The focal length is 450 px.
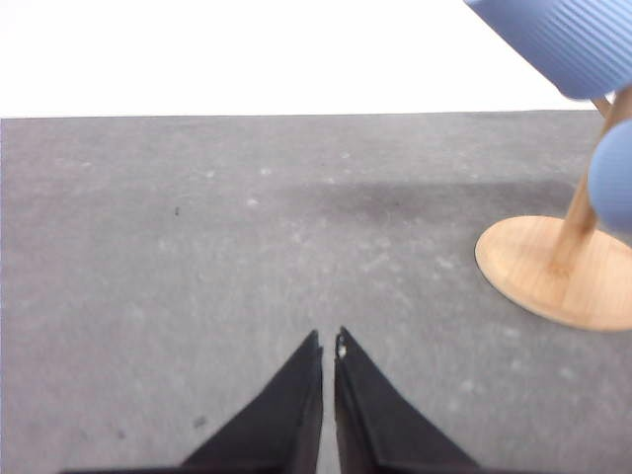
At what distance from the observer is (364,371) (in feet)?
0.33

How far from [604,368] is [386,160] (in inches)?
13.98

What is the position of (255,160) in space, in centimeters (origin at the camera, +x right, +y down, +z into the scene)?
(-9.4, -9.8, 57.4)

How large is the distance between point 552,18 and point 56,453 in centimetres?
37.6

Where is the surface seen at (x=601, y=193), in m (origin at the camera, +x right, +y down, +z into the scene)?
(0.188, -0.030, 0.310)

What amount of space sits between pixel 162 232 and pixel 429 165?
1.114 ft

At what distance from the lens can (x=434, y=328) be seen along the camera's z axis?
0.35m

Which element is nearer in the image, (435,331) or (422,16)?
(435,331)

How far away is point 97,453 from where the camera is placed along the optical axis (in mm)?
253

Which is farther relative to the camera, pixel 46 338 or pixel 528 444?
pixel 46 338

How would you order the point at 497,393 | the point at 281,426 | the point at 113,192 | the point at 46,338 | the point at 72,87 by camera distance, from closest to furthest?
the point at 281,426
the point at 497,393
the point at 46,338
the point at 113,192
the point at 72,87

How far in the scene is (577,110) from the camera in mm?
799

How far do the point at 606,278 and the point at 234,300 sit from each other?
315mm

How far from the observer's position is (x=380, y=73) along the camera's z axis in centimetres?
70.5

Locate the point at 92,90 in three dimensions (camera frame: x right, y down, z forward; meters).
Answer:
(-0.340, -0.210, 0.648)

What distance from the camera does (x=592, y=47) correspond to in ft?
0.89

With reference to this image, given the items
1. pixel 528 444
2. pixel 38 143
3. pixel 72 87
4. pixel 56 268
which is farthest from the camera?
pixel 72 87

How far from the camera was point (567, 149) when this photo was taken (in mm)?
647

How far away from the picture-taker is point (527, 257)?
1.345 ft

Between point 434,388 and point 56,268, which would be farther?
point 56,268

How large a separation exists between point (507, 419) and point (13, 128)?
2.255 feet

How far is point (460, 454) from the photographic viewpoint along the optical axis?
0.241 ft

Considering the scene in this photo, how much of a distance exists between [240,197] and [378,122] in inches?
12.01
